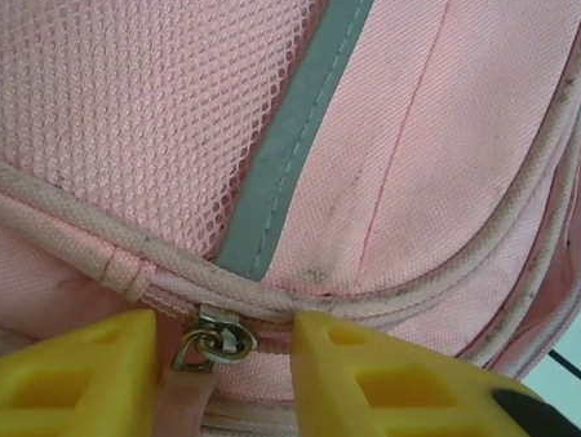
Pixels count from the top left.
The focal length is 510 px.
Q: Going 5.5 cm along the direction the fingers point: short of the grey reflective strip at 323,69 still?
A: nope
Q: Operator question: how far should I jog the arm left/right and up/down to center on the grey reflective strip at 323,69?
A: right: 1.8 cm, up: 4.3 cm
